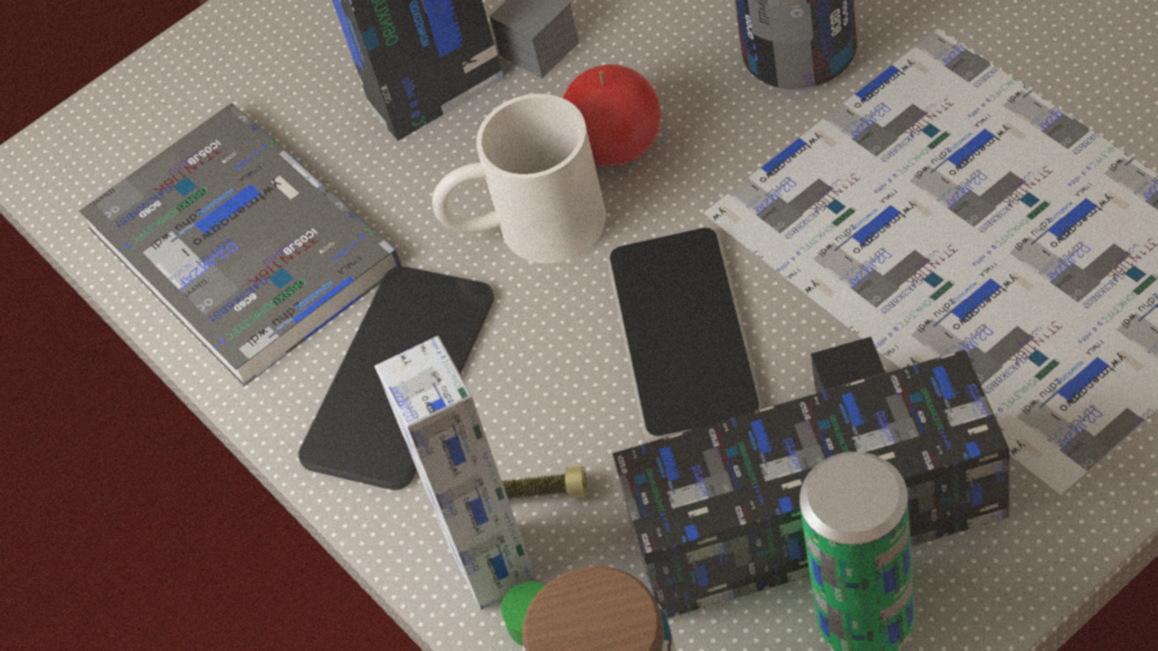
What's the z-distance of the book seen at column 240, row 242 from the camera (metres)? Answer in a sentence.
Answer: I'd estimate 1.37 metres.
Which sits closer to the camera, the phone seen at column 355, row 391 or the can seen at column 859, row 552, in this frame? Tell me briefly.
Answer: Should be the can.
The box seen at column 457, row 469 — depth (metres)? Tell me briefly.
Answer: Roughly 1.10 metres.
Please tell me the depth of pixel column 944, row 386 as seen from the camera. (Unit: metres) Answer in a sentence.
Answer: That's 1.16 metres.
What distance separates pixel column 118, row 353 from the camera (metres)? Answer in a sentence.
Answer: It's roughly 2.27 metres from the lens.
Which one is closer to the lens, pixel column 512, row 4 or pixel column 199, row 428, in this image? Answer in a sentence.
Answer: I'd say pixel column 512, row 4.
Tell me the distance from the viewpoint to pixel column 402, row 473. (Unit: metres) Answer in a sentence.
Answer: It's 1.26 metres away.
